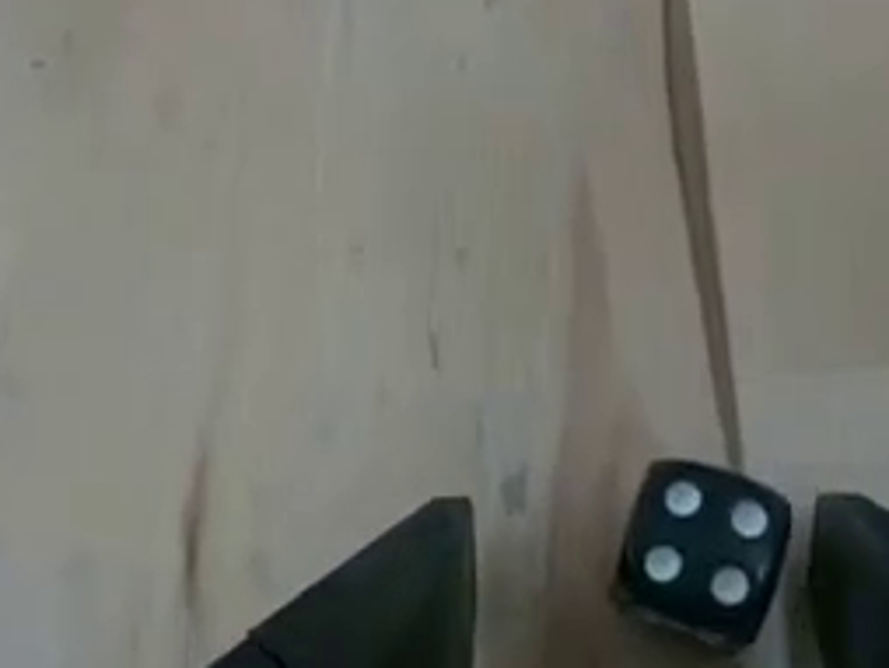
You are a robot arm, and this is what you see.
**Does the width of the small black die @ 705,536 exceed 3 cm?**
nope

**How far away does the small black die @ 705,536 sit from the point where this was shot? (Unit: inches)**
4.0 in

